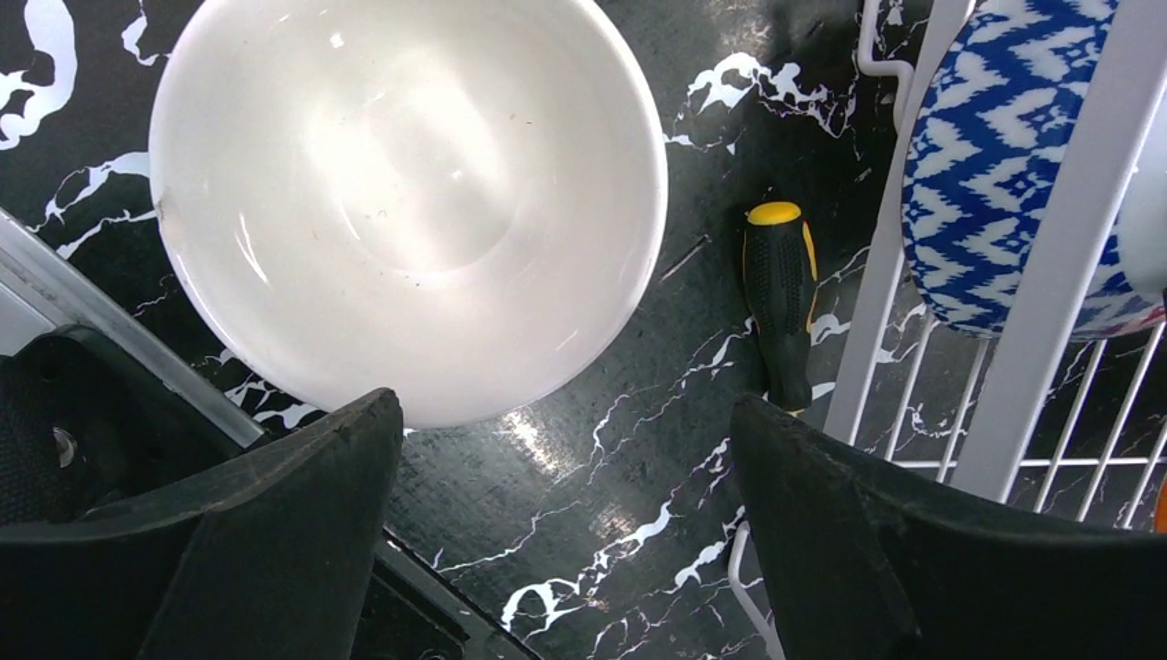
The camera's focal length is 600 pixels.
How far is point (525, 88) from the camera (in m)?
0.17
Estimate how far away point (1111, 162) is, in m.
0.12
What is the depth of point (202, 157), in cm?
13.1
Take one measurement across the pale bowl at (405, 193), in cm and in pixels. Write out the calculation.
Physical span ≈ 11.5 cm
Edge pixels: (157, 213), (665, 213)
Apparent span = 665 - 157 = 508 px
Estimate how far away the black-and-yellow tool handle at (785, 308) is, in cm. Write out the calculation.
Physical span ≈ 2.3 cm
Edge pixels: (747, 308), (812, 308)
Apparent span = 812 - 747 = 65 px
Depth = focal length · physical span / apparent span = 600 · 2.3 / 65 = 21.2 cm
